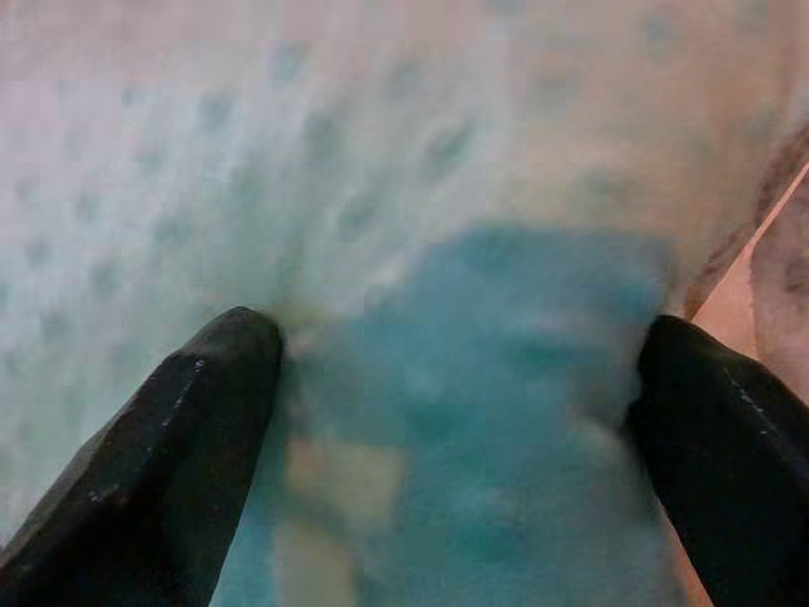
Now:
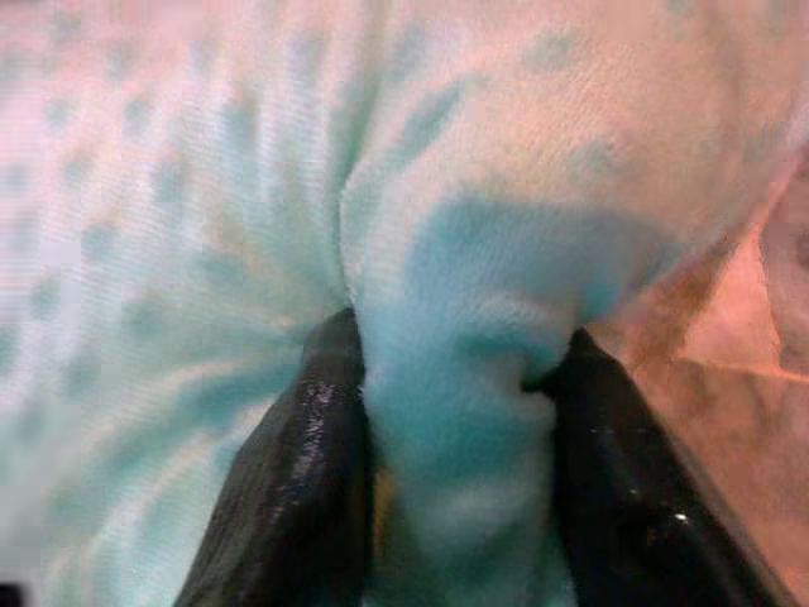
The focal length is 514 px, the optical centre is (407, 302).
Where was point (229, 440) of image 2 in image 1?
hidden
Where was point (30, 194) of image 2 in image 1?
out of view
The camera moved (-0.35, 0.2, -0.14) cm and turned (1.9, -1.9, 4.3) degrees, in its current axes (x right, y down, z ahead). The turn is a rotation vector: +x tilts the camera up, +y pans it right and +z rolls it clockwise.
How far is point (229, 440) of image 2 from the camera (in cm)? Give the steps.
In image 1: hidden, so can't triangulate
Estimated depth ≈ 9.4 cm
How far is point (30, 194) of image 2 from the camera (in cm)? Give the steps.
In image 1: out of view, so can't triangulate
Estimated depth ≈ 11.1 cm
